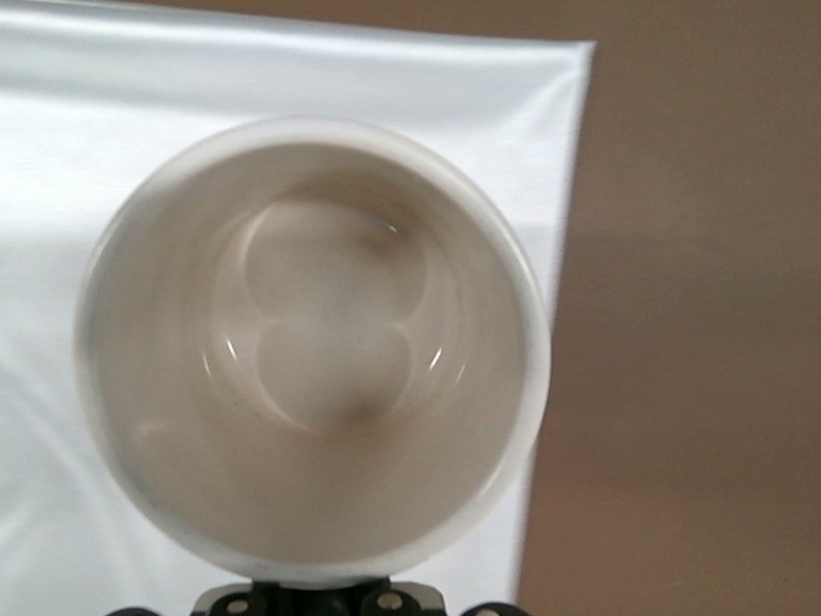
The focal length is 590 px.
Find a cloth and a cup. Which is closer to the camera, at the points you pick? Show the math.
Cloth: pixel (29, 107), depth ≈ 27.3 cm
Cup: pixel (314, 339), depth ≈ 19.5 cm
Compare the depths: 19.5 < 27.3
Closer to the camera: cup
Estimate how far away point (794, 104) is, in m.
0.273
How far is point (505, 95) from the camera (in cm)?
27.1
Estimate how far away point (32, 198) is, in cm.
28.0
